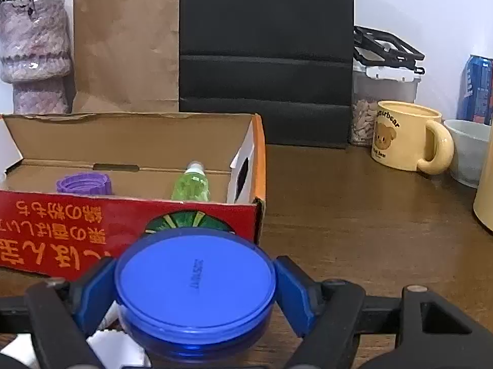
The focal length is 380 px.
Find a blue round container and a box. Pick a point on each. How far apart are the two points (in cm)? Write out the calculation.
Blue round container: pixel (193, 291), depth ≈ 12.1 cm
Box: pixel (35, 229), depth ≈ 22.5 cm
Gap across the image ≈ 10.2 cm
Depth gap = 22.5 − 12.1 = 10.4 cm
Distance = √(gap across the image² + depth gap²) = √(10.2² + 10.4²) = 14.6 cm
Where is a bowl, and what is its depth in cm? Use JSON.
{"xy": [464, 169], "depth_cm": 39.0}
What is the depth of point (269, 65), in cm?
52.3
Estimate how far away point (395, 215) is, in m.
0.335
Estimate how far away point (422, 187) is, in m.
0.396
